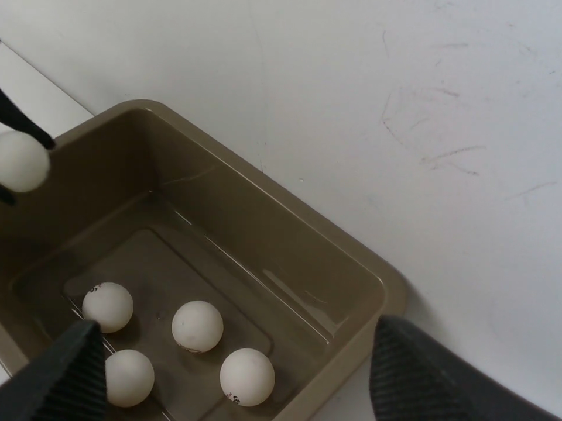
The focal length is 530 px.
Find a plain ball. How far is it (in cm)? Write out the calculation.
Position in the image: (108, 302)
Edges: (90, 290), (127, 322)
Span in the image = √((127 − 90)² + (322 − 290)²) = 49 px
Physical span ≈ 3.9 cm
Distance from the camera = focal length × physical span / span in the image = 530 × 3.9 / 49 = 42.2 cm
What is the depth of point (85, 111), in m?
0.61
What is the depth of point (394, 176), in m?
0.32
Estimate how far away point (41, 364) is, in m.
0.09
